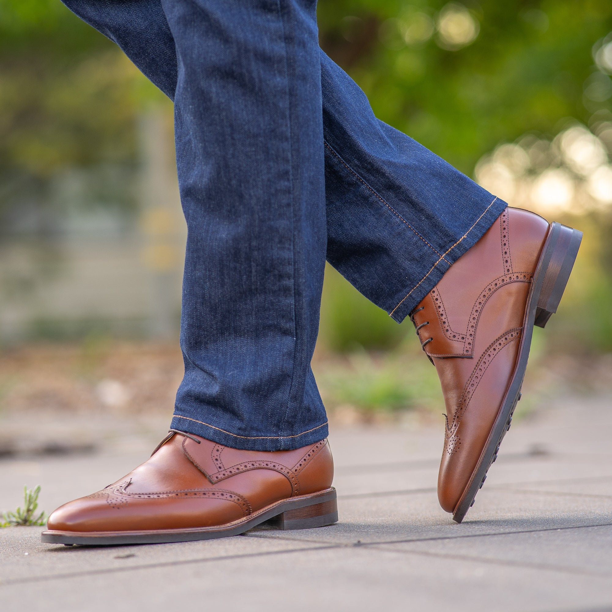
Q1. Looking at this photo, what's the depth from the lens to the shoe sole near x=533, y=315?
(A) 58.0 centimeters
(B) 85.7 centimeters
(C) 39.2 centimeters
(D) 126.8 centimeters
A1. D

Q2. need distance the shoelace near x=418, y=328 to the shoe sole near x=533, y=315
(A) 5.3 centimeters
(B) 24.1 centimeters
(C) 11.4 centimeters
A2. C

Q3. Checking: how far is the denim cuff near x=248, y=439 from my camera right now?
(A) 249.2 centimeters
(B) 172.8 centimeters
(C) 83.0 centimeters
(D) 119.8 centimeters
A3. D

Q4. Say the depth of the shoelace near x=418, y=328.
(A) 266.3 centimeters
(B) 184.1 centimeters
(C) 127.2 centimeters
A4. C

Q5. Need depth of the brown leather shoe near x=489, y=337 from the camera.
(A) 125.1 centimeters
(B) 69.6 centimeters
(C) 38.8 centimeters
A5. A

